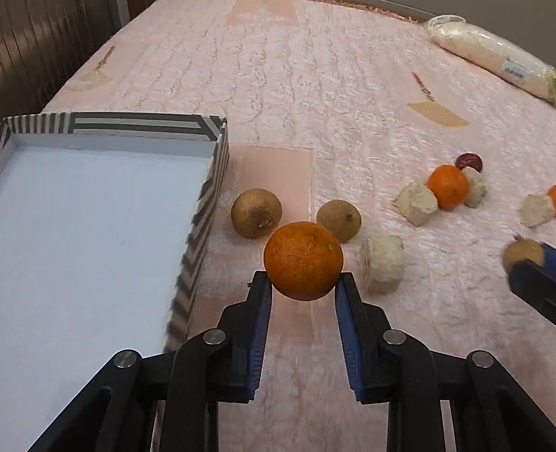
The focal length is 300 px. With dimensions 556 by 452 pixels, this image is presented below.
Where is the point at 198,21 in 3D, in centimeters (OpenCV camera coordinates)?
(-12.1, -29.0, 34.3)

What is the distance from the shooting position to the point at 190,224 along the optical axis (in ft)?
0.439

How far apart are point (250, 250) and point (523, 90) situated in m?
0.539

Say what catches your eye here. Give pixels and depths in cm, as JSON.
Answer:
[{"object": "pale chunk", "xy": [381, 263], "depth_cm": 14.2}, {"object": "pink quilted bedcover", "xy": [305, 66], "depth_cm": 28.2}, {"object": "striped box", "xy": [209, 166], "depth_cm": 15.3}]

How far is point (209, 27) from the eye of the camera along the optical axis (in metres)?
0.332

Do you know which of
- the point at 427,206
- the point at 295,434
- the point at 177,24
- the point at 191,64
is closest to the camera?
the point at 295,434

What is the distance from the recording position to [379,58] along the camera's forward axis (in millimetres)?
316

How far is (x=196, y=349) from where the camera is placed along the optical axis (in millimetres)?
77

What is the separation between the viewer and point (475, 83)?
323 mm

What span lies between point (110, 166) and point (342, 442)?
229 mm

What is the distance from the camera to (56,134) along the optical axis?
0.189 metres

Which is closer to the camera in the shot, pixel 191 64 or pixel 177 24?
pixel 191 64

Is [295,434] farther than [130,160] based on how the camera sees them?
No

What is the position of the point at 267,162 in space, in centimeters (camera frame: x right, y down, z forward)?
(-0.8, -4.5, 20.6)

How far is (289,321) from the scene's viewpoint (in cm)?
15.0

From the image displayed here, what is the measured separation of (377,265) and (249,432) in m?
0.106

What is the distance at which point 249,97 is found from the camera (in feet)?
0.808

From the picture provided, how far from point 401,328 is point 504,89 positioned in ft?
1.430
